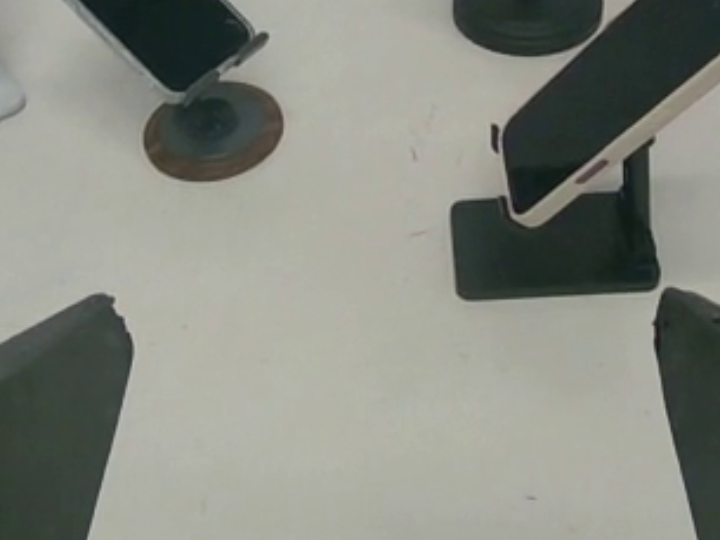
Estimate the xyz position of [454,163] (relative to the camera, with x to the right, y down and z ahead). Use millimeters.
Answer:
(61, -68, 584)

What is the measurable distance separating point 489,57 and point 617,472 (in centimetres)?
32.5

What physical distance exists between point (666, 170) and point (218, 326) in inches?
11.37

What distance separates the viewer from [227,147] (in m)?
0.60

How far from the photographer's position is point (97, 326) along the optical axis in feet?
0.45

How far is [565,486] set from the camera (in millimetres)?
441

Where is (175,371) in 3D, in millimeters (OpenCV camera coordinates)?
(-98, 54, 504)

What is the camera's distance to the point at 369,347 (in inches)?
19.77

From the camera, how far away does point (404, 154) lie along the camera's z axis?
23.34 inches

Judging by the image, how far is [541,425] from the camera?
46.3 centimetres

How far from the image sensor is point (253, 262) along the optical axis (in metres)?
0.55

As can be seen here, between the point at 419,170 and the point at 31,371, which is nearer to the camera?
the point at 31,371

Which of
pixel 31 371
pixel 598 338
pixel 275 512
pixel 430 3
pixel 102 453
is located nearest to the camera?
pixel 31 371

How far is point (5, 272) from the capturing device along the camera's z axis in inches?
21.98

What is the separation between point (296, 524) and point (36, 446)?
0.34m

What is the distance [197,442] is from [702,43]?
308 millimetres

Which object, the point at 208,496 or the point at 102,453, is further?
the point at 208,496

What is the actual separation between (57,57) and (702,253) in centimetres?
48.0

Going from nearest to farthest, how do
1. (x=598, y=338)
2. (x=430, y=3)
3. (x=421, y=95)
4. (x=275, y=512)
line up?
(x=275, y=512)
(x=598, y=338)
(x=421, y=95)
(x=430, y=3)

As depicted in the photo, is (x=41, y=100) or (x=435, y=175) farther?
(x=41, y=100)

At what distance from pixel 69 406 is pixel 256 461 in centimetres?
34.6

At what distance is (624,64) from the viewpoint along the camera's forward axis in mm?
425

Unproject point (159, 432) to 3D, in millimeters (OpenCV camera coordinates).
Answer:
(-102, 82, 481)
